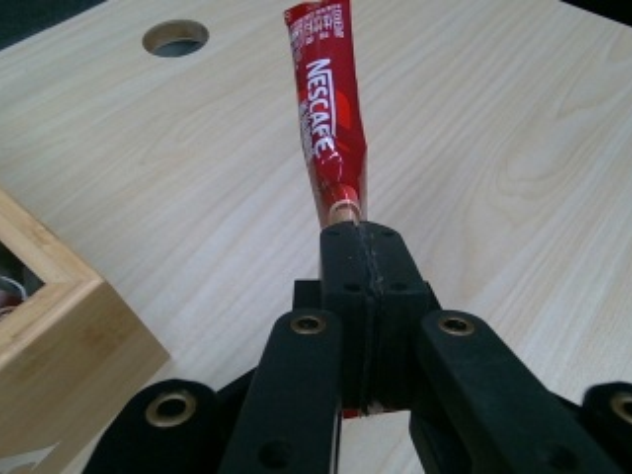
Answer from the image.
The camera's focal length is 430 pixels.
Q1. Give me the range from the camera to point (139, 170).
A1. 24.8 cm

Q2. Point (299, 20) vs point (107, 202): is the first one farther from the camera? Answer yes or no.
A2. no

Q3. Need depth of point (453, 172) from the camera.
A3. 25.2 cm

Q4. What's the distance to point (550, 143) from the camera position?
A4. 26.9 cm

Q5. i need the depth for point (237, 107)
A5. 27.9 cm

